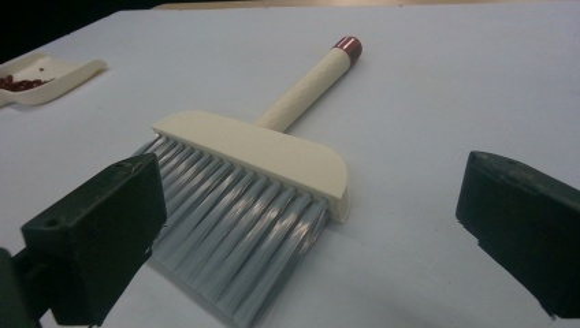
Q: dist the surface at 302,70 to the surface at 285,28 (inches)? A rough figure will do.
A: 5 inches
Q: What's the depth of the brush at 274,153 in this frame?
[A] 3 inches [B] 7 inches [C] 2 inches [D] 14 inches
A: [B] 7 inches
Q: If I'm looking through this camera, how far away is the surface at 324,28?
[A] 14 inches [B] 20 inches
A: [A] 14 inches
